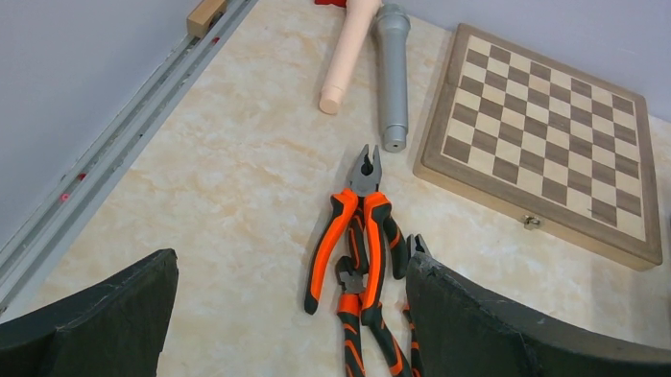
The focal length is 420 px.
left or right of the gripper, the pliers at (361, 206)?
Right.
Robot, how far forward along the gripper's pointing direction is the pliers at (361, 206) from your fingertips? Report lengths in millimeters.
~193 millimeters.
